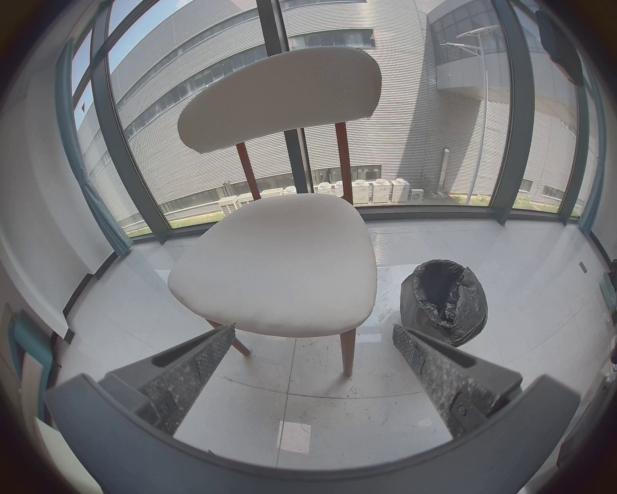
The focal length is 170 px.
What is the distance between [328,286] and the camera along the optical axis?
0.211 meters

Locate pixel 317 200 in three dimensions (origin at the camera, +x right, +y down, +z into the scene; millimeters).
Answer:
(25, -116, 404)

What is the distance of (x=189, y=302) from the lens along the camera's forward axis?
234mm

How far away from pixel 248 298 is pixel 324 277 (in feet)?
0.357

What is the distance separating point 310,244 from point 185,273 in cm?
24.5

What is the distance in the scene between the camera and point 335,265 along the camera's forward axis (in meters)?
0.236

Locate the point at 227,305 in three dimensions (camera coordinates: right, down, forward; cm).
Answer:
(-11.3, 8.1, 21.5)

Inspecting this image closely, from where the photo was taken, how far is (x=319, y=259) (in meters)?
0.250

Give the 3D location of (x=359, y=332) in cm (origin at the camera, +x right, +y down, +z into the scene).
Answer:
(19.5, 31.7, 57.3)

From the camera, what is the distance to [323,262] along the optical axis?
0.802 feet

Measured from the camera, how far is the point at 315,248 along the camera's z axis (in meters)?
0.272

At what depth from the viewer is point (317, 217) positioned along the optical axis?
1.124 feet

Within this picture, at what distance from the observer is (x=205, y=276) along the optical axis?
26.3 cm

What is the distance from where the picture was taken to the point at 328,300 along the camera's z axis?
197 millimetres

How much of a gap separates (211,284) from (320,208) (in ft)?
0.874

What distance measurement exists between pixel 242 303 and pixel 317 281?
0.108 meters
